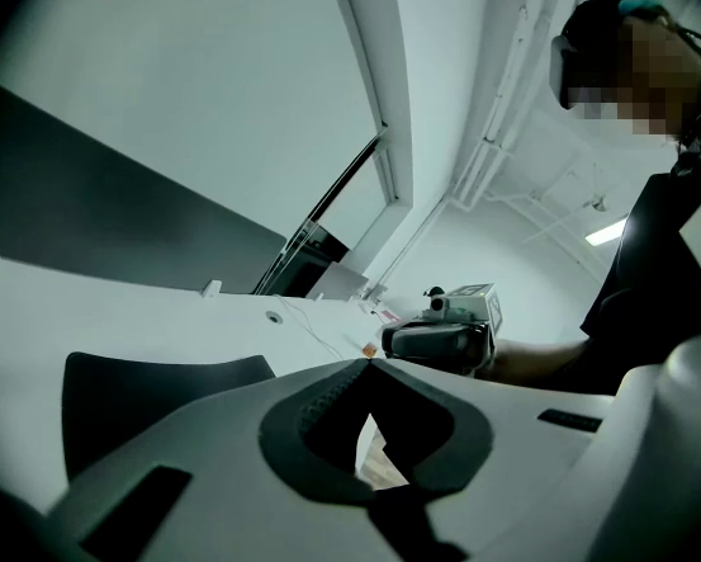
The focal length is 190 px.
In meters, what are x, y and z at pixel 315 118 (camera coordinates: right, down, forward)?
(-0.136, -0.569, 0.543)

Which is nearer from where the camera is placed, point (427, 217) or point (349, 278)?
point (349, 278)

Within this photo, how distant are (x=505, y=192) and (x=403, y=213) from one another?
219.9 centimetres

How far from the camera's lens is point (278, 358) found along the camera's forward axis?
0.494 meters

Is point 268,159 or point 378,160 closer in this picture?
point 268,159

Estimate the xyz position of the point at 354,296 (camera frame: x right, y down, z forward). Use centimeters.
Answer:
(3.0, 12.4, 155.5)

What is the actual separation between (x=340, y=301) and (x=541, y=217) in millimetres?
3367

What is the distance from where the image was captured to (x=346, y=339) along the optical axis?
0.918m

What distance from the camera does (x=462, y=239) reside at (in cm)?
269.4

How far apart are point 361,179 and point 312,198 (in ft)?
1.466

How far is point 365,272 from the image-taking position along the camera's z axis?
1.722 m

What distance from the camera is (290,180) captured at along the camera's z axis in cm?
67.0

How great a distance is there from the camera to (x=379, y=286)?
208.7 centimetres

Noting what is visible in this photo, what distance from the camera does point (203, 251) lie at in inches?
15.75

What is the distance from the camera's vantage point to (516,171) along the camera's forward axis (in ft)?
6.458

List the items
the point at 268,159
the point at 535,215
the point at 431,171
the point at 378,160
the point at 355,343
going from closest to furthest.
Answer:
1. the point at 268,159
2. the point at 355,343
3. the point at 378,160
4. the point at 431,171
5. the point at 535,215

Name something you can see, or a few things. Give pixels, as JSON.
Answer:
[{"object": "ceiling light", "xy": [606, 231]}]

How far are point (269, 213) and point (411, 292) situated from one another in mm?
2567
